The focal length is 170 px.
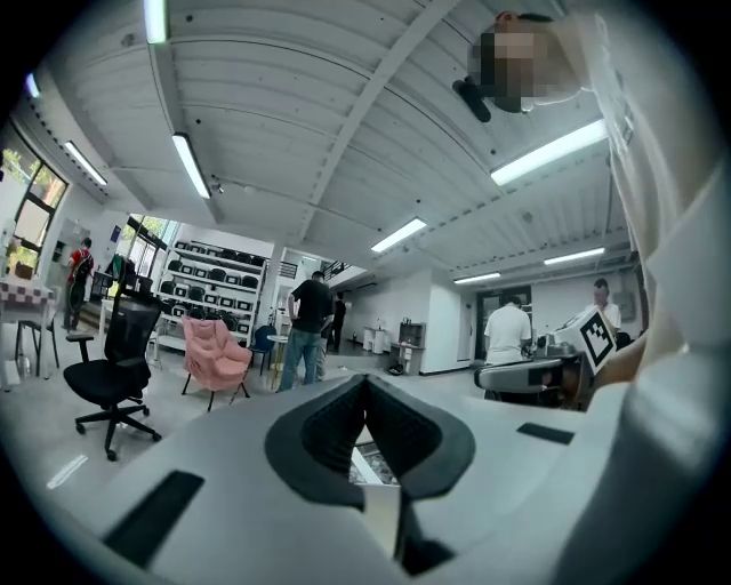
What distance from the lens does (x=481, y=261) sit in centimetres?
374.8

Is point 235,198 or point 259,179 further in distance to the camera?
point 235,198

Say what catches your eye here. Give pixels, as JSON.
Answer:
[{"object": "pink armchair", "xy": [215, 355]}]

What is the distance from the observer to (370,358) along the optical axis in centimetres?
440.8

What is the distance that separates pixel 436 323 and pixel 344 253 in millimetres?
3038

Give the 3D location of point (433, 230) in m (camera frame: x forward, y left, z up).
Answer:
(2.899, -1.233, 1.130)

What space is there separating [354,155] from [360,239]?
198.1cm

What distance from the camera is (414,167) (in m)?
1.710

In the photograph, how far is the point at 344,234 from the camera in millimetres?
3464

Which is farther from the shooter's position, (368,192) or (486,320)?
(486,320)

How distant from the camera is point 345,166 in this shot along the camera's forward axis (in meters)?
1.812

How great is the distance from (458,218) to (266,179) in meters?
2.962

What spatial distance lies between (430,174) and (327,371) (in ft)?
12.946

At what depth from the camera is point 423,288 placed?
455.0 cm

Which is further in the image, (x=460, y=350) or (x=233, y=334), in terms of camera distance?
(x=460, y=350)

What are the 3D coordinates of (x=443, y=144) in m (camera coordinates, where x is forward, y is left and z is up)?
(1.346, -0.800, 1.510)

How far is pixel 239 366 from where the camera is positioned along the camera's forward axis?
1.597 m

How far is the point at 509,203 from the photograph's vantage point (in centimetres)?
174.3
